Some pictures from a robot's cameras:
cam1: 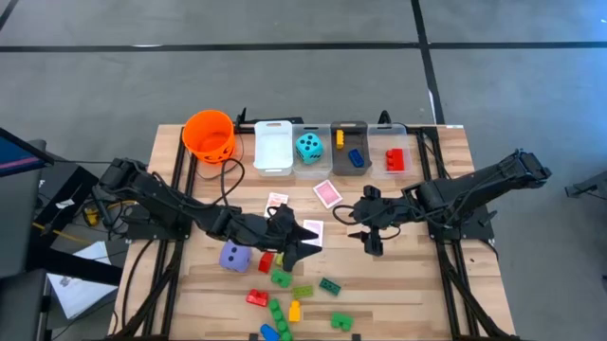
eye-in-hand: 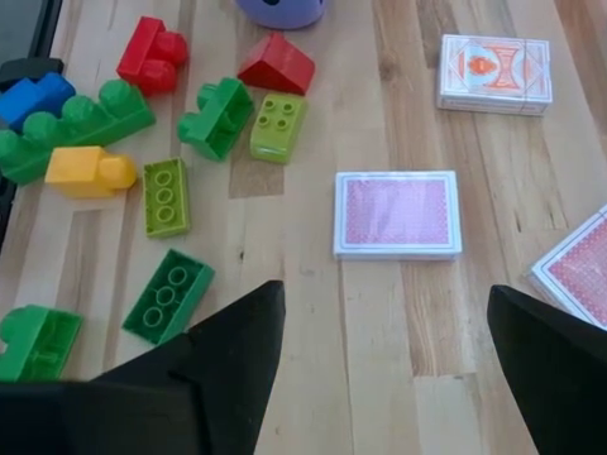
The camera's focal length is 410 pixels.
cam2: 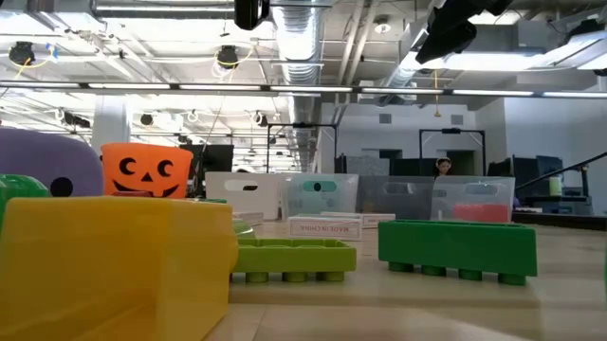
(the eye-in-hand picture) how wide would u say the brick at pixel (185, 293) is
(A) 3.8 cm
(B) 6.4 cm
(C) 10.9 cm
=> (A) 3.8 cm
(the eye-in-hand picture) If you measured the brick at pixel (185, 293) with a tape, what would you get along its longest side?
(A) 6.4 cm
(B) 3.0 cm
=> (A) 6.4 cm
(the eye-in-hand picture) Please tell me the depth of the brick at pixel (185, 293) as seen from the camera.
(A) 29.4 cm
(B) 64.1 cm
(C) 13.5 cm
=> (A) 29.4 cm
